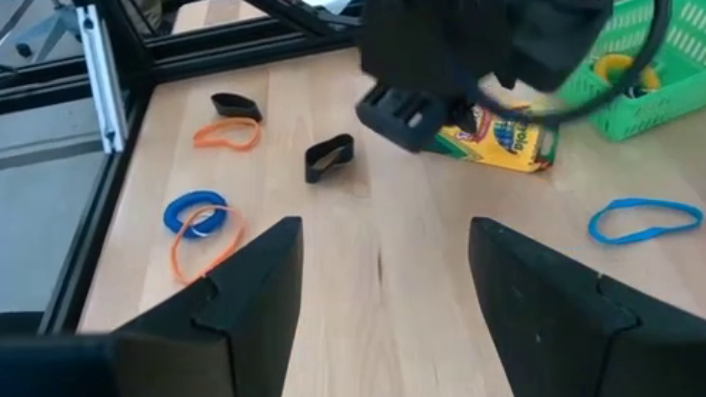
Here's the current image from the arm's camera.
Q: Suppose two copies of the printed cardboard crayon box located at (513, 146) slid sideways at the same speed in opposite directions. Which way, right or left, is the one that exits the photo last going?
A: left
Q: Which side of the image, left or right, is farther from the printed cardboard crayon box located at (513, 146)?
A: left
